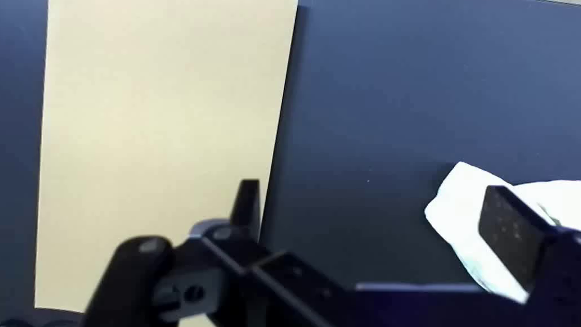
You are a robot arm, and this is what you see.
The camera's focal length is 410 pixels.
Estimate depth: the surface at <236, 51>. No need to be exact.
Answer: 47cm
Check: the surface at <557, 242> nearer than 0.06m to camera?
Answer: no
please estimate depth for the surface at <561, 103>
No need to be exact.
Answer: 41cm
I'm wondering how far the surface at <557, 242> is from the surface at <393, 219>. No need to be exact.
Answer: 36cm
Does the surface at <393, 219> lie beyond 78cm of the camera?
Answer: no
